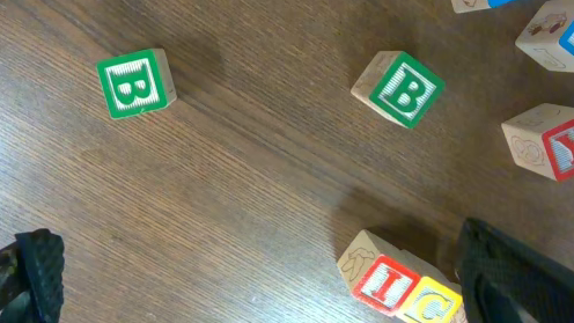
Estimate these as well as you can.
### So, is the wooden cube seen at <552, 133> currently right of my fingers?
Yes.

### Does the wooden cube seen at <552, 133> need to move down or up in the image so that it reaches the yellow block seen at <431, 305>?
Down.

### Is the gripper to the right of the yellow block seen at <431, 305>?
No.

